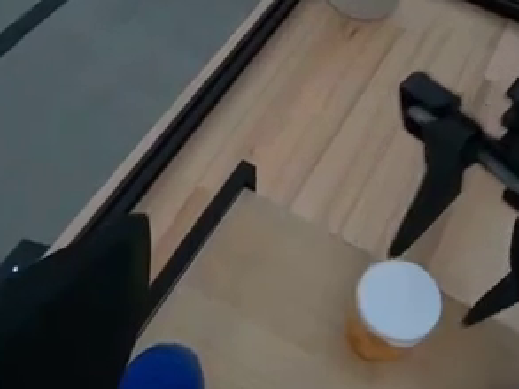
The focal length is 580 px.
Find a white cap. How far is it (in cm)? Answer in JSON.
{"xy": [399, 292], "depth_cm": 31.1}
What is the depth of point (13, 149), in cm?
156.1
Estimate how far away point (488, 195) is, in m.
0.599
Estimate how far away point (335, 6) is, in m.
0.737
